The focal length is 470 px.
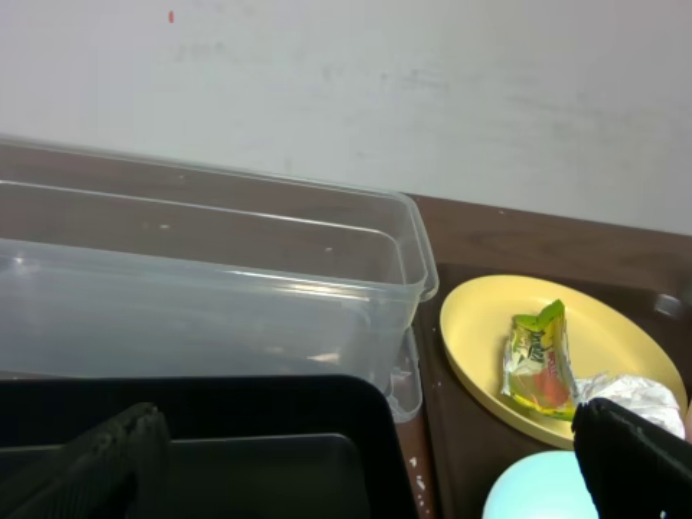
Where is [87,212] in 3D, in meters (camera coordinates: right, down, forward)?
(-0.203, -0.037, 0.376)

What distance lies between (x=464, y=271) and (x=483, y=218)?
15.4cm

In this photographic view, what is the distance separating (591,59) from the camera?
0.527m

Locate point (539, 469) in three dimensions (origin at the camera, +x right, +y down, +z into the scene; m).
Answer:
(0.100, 0.108, 0.235)

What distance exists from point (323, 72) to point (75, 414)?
430 millimetres

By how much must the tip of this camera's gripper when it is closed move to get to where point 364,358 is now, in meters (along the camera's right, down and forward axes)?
(0.008, 0.026, 0.191)

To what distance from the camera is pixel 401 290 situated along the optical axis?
24.3cm

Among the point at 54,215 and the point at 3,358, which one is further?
the point at 54,215

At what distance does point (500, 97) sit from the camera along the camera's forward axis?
0.550 metres

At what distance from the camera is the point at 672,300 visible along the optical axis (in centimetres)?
44.9

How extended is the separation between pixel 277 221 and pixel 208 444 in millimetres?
171

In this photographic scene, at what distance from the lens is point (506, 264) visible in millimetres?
490

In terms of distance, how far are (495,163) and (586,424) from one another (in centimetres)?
54.3

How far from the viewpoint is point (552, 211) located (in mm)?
625

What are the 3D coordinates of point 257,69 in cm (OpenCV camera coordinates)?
(-10.1, -21.7, 54.0)

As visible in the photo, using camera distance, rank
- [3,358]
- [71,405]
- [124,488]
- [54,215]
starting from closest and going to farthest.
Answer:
[124,488], [71,405], [3,358], [54,215]

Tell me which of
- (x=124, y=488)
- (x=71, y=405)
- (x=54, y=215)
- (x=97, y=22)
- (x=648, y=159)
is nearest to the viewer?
(x=124, y=488)

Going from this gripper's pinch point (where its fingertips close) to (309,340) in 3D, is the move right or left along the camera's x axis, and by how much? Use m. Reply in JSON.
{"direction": "left", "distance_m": 0.025}

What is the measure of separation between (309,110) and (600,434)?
1.735ft

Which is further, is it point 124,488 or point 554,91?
point 554,91

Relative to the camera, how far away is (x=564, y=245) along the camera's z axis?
0.552 meters

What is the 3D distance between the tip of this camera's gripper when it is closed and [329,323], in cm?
16.7

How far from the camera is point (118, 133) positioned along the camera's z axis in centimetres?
58.1

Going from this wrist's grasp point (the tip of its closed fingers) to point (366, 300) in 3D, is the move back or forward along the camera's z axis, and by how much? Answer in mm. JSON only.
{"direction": "forward", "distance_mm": 150}

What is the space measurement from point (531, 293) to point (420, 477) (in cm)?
22.2

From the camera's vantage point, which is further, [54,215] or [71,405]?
[54,215]

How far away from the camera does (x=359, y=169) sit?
23.56 inches
